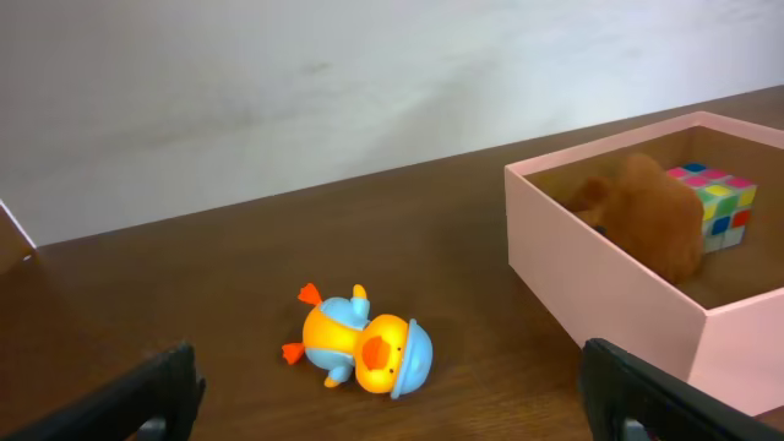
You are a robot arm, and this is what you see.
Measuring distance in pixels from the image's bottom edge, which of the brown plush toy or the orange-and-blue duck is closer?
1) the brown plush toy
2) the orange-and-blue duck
2

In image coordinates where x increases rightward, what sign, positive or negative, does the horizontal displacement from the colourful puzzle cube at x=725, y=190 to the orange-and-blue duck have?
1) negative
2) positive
1

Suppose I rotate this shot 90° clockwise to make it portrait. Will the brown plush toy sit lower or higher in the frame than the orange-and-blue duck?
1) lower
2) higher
1

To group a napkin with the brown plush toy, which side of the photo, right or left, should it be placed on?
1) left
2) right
2

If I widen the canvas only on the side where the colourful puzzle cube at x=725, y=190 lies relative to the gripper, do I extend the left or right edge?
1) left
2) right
2

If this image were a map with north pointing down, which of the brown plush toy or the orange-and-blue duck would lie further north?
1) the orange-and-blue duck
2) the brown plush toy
1

